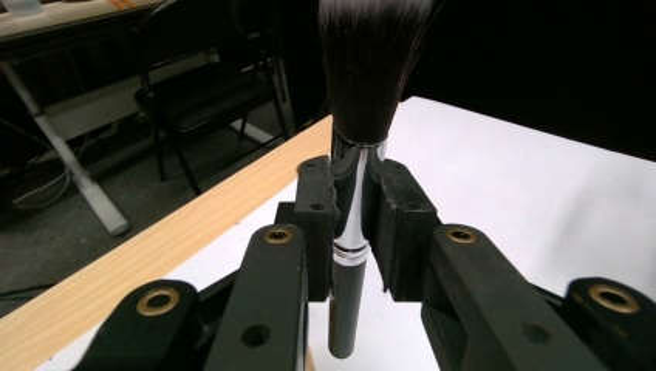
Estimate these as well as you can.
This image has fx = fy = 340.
Input: What's the additional depth of the surface at (x=584, y=212) compared with the surface at (x=361, y=234), in centimeters? A rough figure will do. Format: JSON
Output: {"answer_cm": 27}
Input: quick check: the surface at (x=104, y=248) or the surface at (x=180, y=118) closer to cam? Format: JSON
Output: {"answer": "surface at (x=180, y=118)"}
Input: i need the depth for the surface at (x=102, y=93)
Give it in centimeters. A rough figure will do. Format: JSON
Output: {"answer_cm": 134}
